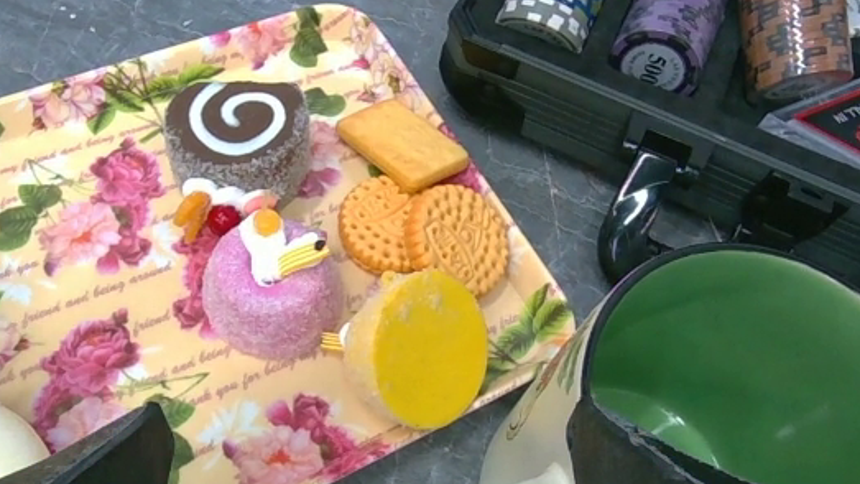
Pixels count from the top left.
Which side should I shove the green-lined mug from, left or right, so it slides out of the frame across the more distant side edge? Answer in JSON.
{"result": "right"}
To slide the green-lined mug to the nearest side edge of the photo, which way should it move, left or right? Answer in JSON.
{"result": "right"}
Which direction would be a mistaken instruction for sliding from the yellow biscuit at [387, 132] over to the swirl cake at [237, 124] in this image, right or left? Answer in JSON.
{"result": "right"}
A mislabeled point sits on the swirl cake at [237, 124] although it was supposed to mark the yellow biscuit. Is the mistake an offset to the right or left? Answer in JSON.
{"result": "left"}
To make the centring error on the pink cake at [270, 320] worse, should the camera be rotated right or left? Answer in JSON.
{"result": "right"}
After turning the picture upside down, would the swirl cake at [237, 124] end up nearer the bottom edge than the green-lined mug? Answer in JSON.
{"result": "yes"}
